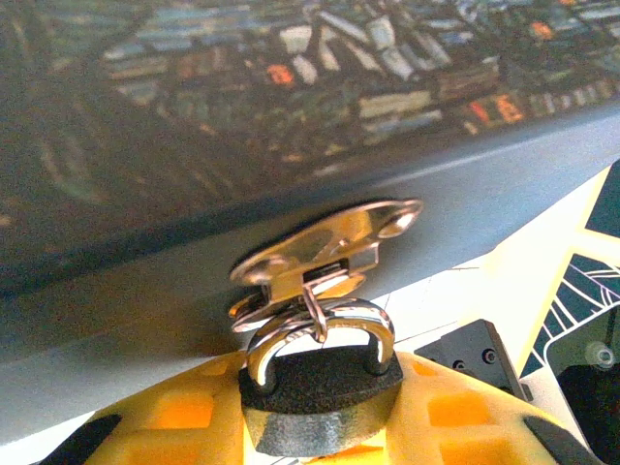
Looking through the camera, the point at (x=315, y=382) is about 8 centimetres away.
Looking through the camera, the silvery shackle seen at (x=320, y=407) is about 7 centimetres away.
Looking through the camera, the point at (x=270, y=387) is about 7 centimetres away.
Looking through the camera, the point at (x=475, y=193) is about 7 centimetres away.
